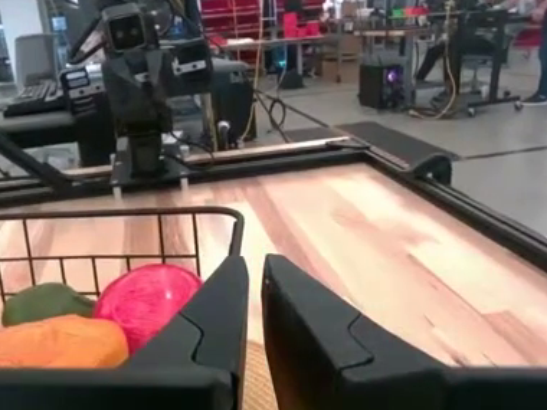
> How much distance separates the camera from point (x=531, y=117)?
4.64 meters
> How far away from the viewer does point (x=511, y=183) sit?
3.21 meters
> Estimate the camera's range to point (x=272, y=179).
0.76 meters
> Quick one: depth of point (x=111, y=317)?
0.26 meters
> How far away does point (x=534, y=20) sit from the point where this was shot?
4.71 meters
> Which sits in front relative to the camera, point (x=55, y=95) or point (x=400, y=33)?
point (x=55, y=95)
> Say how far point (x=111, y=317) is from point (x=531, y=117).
5.11 meters
